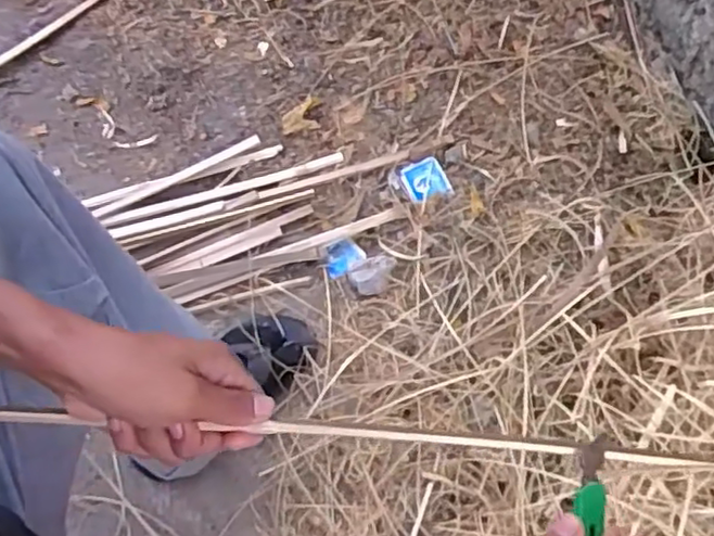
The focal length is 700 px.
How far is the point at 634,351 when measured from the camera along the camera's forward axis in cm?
83.1

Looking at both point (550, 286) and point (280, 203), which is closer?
point (550, 286)

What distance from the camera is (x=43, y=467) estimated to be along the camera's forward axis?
49.4cm

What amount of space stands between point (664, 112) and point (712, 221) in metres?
0.254

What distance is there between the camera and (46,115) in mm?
1086

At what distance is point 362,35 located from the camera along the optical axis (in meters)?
1.099

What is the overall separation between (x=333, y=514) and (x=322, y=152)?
51.6 centimetres

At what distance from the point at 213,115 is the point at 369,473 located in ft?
1.939

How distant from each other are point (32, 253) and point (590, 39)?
2.879 ft

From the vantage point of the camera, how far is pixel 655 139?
1020mm

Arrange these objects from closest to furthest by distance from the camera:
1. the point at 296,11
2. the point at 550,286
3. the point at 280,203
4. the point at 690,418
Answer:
the point at 690,418 → the point at 550,286 → the point at 280,203 → the point at 296,11

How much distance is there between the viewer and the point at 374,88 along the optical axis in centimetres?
106.9

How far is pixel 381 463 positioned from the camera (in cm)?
82.6

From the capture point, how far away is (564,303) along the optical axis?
861mm

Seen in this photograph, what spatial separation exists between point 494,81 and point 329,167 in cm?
28.5

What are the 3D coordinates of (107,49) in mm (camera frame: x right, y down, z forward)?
(-406, -356, 1138)

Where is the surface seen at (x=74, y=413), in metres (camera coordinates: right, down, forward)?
(-0.165, 0.085, 0.407)

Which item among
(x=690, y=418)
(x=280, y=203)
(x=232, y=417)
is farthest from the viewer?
(x=280, y=203)

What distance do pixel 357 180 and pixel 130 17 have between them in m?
0.486

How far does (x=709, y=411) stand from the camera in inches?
29.30

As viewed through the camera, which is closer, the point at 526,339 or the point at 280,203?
the point at 526,339

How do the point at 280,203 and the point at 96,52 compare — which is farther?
the point at 96,52

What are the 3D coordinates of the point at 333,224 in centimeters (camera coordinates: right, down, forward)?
(-3.4, -6.4, 101.3)
